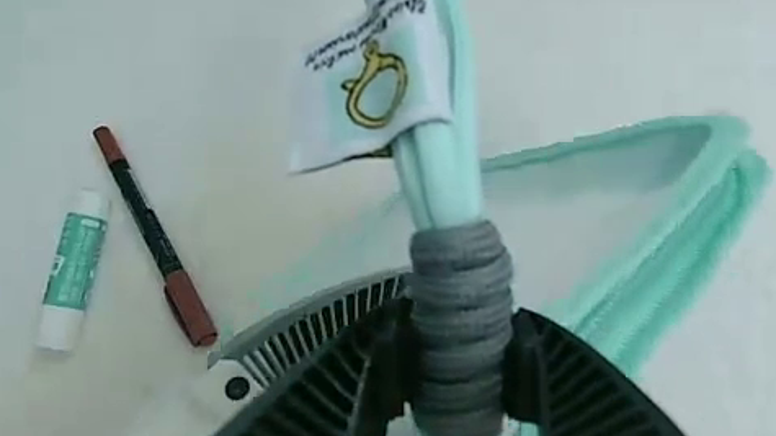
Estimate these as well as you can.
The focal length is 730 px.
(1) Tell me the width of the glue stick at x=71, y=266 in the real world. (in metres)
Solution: 0.02 m.
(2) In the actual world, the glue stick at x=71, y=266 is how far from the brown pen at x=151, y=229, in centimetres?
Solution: 4 cm.
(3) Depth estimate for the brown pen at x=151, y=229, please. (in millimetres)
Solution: 362 mm.
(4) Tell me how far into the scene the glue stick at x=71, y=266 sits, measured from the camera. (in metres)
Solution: 0.35 m.
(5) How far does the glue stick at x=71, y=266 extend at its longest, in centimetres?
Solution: 8 cm.
